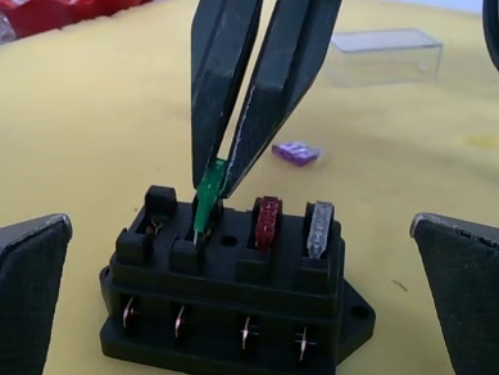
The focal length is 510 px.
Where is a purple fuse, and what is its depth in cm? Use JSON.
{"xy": [298, 153], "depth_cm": 24.1}
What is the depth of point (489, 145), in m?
0.252
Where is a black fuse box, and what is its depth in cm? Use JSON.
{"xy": [217, 307], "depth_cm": 13.8}
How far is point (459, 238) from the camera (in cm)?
8.7
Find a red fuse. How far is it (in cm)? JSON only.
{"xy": [268, 204], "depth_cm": 14.3}
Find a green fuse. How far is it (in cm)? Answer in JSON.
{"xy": [209, 188], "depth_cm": 13.9}
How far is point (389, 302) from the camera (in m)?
0.164
